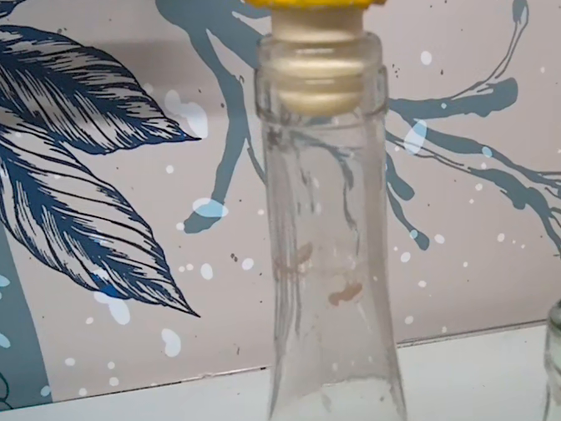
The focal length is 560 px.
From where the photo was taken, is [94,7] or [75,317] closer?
[94,7]

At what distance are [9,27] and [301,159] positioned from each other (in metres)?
0.432

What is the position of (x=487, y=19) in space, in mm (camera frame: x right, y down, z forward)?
(190, -161, 491)

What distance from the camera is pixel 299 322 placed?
0.137 meters

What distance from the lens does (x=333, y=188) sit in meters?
0.125

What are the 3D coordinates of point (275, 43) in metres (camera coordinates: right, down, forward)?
(0.000, -0.031, 0.118)

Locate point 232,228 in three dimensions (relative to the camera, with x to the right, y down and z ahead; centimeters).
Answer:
(-4.0, 1.7, 54.9)

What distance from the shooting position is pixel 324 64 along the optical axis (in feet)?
0.376

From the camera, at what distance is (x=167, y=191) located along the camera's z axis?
0.534m

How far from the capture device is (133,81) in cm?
50.3

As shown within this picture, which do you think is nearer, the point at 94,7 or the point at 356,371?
the point at 356,371

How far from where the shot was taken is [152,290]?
562 mm

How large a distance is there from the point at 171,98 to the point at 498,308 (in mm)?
390

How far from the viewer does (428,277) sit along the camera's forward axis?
1.885 feet

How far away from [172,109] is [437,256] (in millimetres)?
286

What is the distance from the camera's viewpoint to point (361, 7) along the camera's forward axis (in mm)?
109

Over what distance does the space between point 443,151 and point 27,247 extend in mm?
384

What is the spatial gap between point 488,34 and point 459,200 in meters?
0.150

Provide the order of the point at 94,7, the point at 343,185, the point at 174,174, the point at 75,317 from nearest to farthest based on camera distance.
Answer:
the point at 343,185
the point at 94,7
the point at 174,174
the point at 75,317

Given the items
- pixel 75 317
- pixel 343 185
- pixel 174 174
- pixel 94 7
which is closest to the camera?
pixel 343 185

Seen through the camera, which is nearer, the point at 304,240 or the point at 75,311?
the point at 304,240

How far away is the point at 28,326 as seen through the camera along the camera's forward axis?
563 millimetres

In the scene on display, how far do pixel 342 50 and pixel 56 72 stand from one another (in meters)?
0.433
